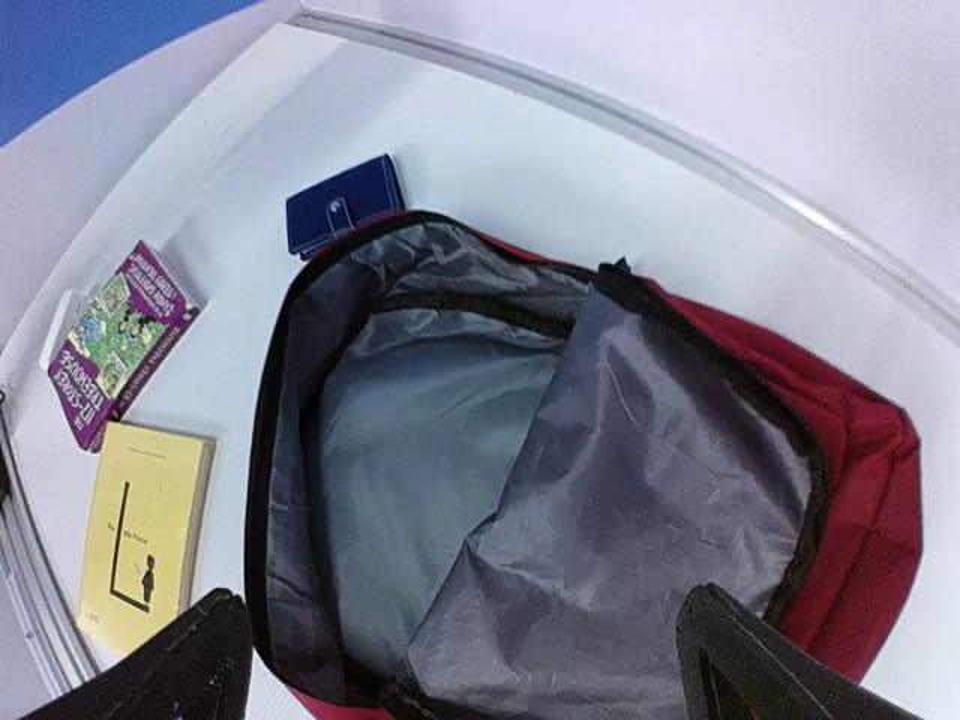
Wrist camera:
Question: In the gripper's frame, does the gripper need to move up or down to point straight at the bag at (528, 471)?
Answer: down

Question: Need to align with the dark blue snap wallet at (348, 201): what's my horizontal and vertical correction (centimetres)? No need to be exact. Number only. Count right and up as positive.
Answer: (-11, 2)

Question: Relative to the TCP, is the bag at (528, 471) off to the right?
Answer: yes

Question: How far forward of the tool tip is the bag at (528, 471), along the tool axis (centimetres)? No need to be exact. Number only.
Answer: 15

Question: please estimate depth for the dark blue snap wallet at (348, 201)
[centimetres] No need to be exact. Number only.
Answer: 43

